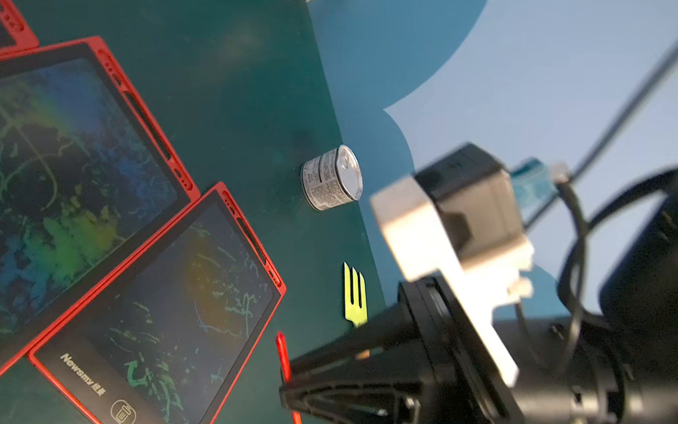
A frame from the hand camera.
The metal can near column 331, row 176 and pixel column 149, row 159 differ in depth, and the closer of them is pixel column 149, row 159.
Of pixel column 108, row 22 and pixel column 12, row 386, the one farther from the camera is pixel column 108, row 22.
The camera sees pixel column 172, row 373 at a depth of 0.239m.
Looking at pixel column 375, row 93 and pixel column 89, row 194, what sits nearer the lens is pixel column 89, row 194.
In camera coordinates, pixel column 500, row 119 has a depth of 0.582m.
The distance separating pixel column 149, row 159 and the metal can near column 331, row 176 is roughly 0.236m.
